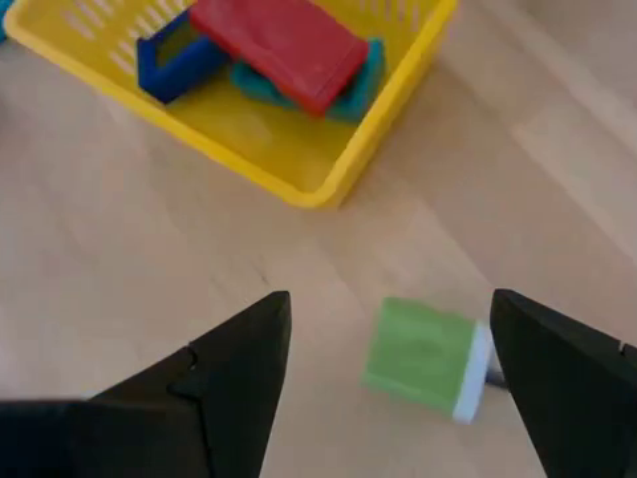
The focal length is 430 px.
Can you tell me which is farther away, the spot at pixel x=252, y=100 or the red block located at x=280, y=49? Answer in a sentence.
Measured from the camera, the farther of the spot at pixel x=252, y=100 and the red block located at x=280, y=49 is the spot at pixel x=252, y=100.
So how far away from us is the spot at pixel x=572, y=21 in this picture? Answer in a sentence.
The photo places the spot at pixel x=572, y=21 at a depth of 18.2 centimeters.
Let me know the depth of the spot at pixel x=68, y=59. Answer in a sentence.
Looking through the camera, the spot at pixel x=68, y=59 is about 16.6 centimeters away.
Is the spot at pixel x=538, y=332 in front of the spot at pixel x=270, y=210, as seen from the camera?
Yep.
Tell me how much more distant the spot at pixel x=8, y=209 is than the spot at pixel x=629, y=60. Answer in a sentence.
How much farther the spot at pixel x=8, y=209 is than the spot at pixel x=629, y=60 from the camera: 5.3 centimeters.
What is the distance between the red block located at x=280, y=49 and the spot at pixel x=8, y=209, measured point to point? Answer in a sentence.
The vector from the red block located at x=280, y=49 to the spot at pixel x=8, y=209 has a length of 16.1 centimeters.
